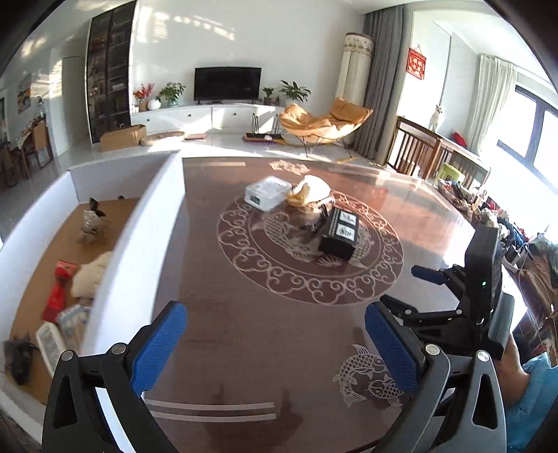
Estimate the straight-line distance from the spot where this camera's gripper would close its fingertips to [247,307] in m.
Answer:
0.14

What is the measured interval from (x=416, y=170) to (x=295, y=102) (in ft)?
5.69

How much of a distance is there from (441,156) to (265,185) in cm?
241.0

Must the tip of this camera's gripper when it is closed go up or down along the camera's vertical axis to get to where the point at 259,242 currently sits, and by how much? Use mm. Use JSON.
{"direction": "up", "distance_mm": 34}

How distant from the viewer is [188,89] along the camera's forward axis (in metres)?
2.11

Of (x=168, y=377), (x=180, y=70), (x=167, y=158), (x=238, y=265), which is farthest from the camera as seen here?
(x=180, y=70)

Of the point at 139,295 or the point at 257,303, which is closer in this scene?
the point at 139,295

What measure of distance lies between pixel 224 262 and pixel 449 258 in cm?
48.8

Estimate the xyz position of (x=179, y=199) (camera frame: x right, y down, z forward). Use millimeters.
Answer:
(-188, -84, 396)

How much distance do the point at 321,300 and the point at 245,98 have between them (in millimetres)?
2851

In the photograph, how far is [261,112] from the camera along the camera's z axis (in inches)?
92.91

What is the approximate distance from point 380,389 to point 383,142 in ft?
8.78

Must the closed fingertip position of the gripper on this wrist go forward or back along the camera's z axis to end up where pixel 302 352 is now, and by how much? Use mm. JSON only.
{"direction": "forward", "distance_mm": 89}

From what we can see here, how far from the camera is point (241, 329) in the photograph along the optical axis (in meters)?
0.23

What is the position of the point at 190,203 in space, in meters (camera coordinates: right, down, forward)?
(-0.166, -0.077, 0.405)

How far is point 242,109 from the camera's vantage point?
2302mm

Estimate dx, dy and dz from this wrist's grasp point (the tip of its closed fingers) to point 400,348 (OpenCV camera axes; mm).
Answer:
(51, 8, -63)

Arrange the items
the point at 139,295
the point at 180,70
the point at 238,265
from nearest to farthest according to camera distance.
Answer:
the point at 139,295
the point at 238,265
the point at 180,70

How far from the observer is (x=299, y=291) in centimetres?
28.3

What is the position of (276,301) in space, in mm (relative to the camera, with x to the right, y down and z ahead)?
(3, 76, 267)

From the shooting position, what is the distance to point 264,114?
2.38 m

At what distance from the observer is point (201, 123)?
2334mm

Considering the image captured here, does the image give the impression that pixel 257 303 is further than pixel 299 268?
No

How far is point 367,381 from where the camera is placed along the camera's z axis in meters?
0.19

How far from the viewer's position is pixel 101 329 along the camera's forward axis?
111 mm

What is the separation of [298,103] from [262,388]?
3.01 m

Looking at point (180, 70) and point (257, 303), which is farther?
point (180, 70)
